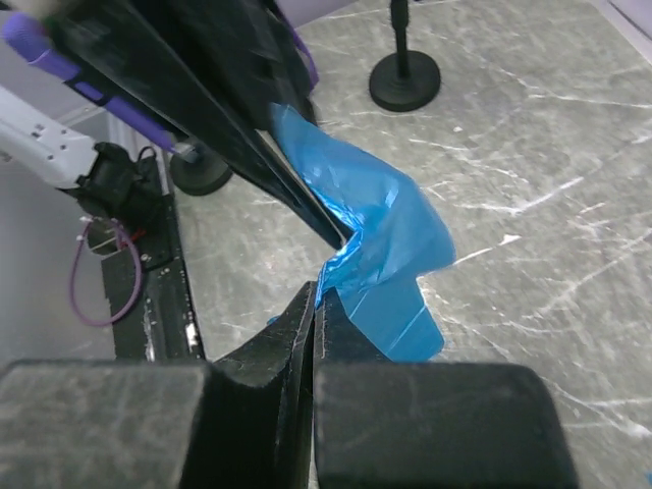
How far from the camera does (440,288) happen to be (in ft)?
1.615

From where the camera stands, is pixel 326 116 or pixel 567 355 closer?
pixel 567 355

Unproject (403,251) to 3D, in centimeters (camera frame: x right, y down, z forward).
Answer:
(2.8, 0.3, 15.9)

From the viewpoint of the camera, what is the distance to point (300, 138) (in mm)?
153

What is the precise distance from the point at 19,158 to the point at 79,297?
23.8cm

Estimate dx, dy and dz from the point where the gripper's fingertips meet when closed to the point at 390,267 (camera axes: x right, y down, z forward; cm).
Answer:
(2.8, -0.9, 0.7)

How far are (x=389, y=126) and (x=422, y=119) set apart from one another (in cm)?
4.8

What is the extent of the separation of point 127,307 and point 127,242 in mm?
99

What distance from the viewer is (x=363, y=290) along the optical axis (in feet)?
0.494

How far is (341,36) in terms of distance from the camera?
685mm

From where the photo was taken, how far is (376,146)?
58.7 centimetres

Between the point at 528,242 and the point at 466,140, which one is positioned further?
the point at 466,140

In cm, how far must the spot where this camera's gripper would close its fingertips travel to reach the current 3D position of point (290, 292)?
38.9

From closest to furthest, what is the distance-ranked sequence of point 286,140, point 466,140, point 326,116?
point 286,140, point 466,140, point 326,116

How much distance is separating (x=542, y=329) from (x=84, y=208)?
0.592 metres

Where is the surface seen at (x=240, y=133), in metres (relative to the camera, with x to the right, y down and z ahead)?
(-0.034, -0.040, 0.149)

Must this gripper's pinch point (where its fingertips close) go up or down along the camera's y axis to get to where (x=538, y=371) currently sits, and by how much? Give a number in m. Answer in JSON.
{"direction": "down", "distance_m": 0.123}

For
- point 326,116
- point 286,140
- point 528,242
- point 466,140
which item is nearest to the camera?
point 286,140

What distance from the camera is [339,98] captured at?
2.082 ft

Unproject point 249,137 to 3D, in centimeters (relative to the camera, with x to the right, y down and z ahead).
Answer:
(-3.2, -4.0, 15.0)

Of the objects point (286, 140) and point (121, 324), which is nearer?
point (286, 140)

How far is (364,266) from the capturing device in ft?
0.484

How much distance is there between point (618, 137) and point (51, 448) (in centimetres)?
64.2

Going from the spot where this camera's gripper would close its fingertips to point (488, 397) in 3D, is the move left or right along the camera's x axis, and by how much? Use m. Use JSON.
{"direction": "right", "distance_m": 0.018}

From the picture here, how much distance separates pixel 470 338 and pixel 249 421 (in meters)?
0.458

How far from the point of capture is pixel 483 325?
466mm

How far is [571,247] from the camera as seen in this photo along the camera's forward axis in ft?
1.566
